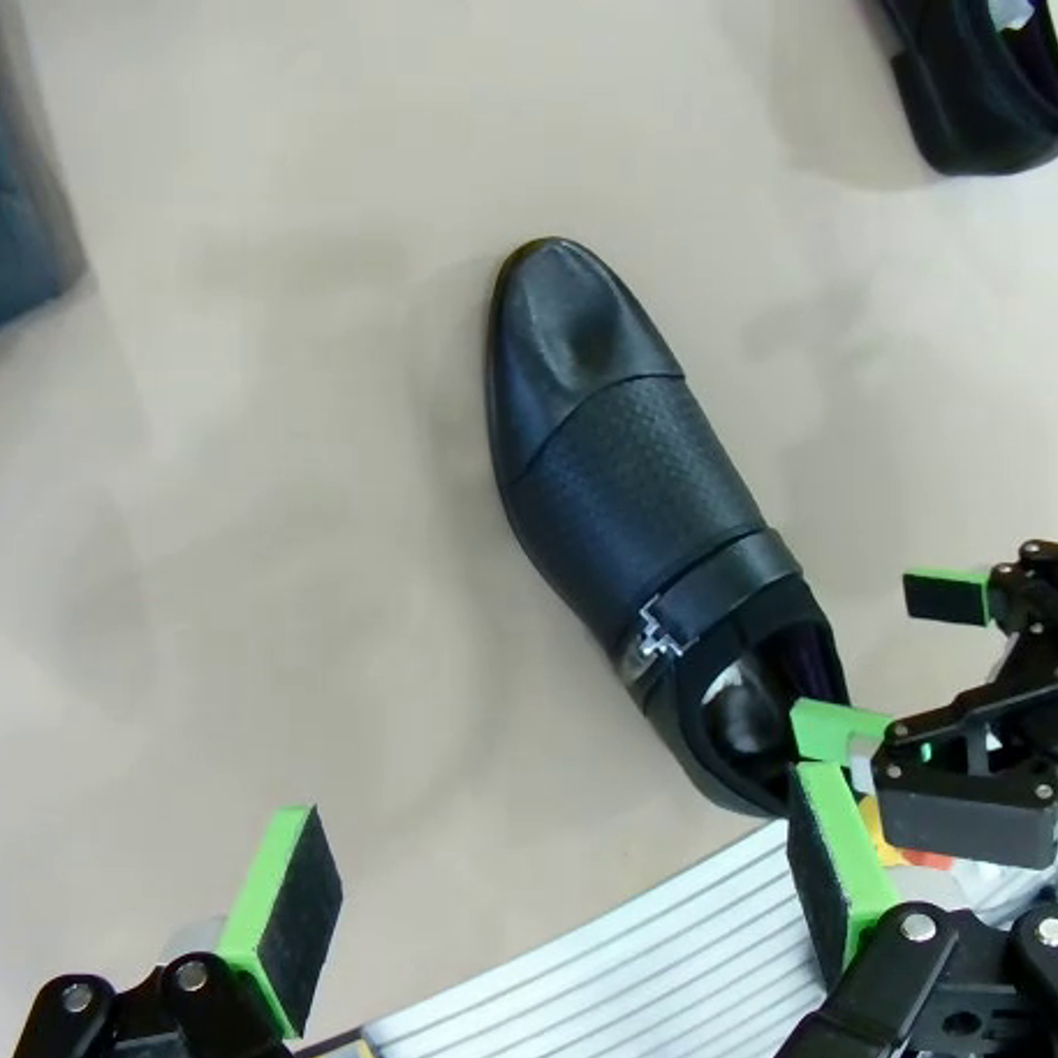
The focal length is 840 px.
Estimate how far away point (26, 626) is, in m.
0.307
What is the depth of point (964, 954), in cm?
8.6
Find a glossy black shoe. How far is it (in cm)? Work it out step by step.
Location: (628, 503)
Edges: (554, 587), (739, 477)
Span in the image = √((739 − 554)² + (587 − 477)²) = 215 px
True span ≈ 8.9 cm
Distance = focal length × true span ÷ span in the image = 840 × 8.9 ÷ 215 = 34.8 cm
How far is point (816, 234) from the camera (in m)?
0.383
